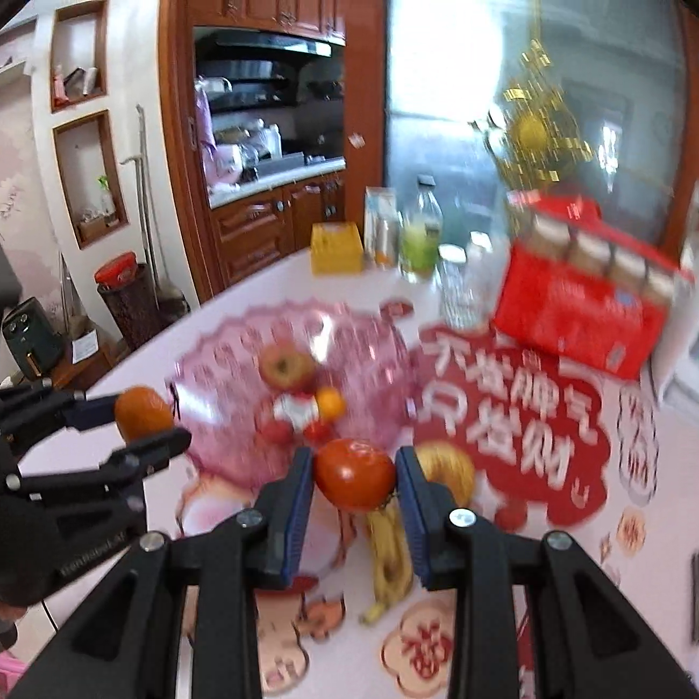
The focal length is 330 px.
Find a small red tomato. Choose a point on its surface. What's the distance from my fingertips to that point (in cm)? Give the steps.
Where the fingertips would meet: at (357, 461), depth ~ 12.9 cm
Small red tomato: at (273, 430), depth ~ 32.6 cm
Ahead = object depth - fingertip depth = 32.6 - 12.9 = 19.7 cm
Right of the fingertips ~ -8.4 cm
Down from the fingertips ~ 2.5 cm
Total distance = sqrt(ahead**2 + right**2 + down**2) = sqrt(19.7**2 + (-8.4)**2 + 2.5**2) = 21.6 cm
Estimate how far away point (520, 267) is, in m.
0.41
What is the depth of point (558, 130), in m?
0.37
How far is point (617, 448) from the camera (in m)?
0.33
